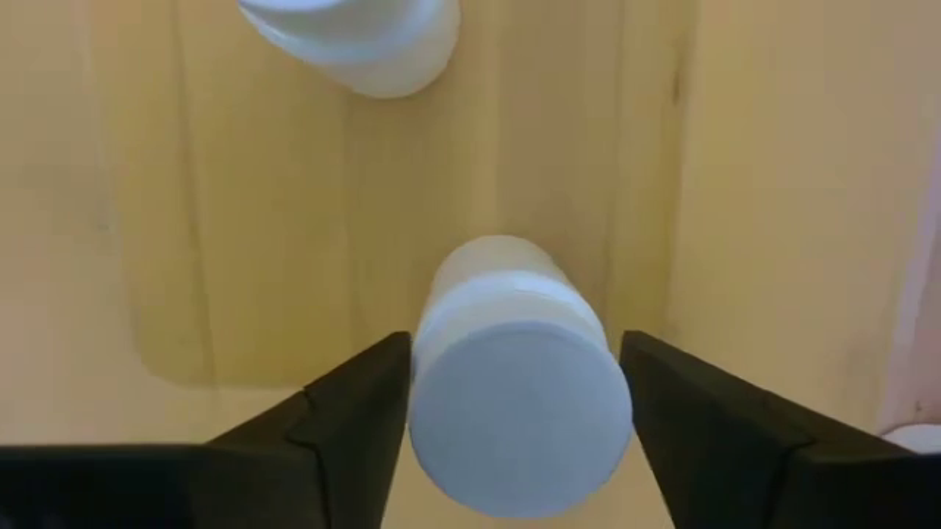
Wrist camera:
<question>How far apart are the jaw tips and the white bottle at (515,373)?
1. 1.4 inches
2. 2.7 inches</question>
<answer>1</answer>
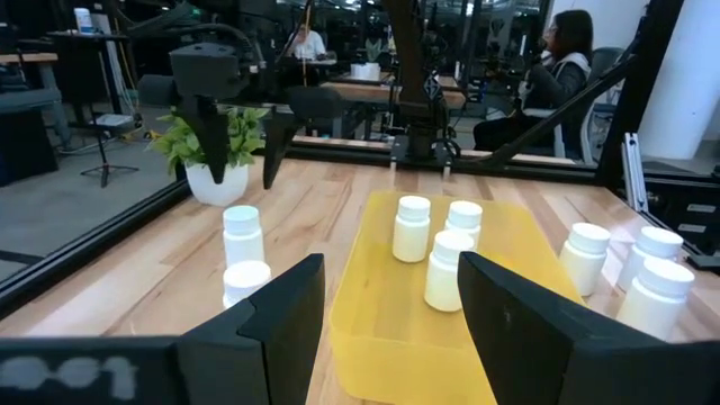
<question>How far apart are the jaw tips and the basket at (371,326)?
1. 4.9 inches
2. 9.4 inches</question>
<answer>2</answer>
